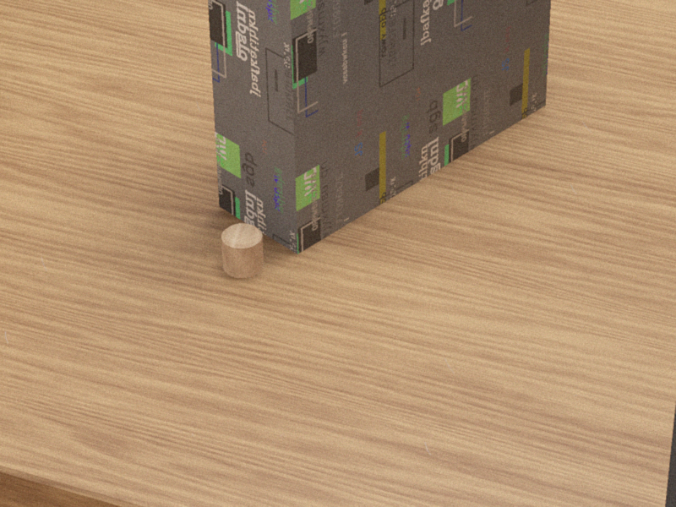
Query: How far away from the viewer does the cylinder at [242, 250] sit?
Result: 113.1 cm
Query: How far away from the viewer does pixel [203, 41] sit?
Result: 132.7 cm
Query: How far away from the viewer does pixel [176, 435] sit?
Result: 104.9 cm
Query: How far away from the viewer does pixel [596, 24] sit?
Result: 133.7 cm
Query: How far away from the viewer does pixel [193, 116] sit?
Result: 126.4 cm
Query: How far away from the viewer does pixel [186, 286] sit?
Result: 114.0 cm
